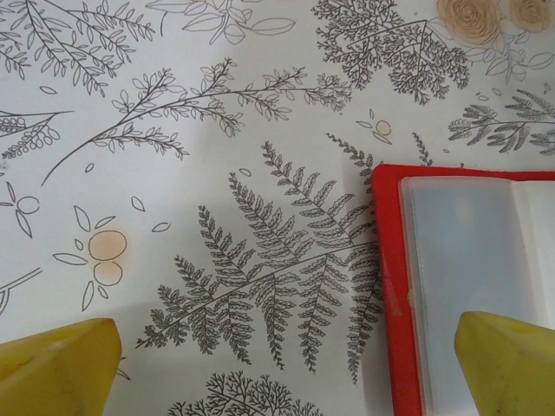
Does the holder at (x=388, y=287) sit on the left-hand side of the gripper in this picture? No.
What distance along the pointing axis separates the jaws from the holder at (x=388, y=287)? I'd say 0.035m.
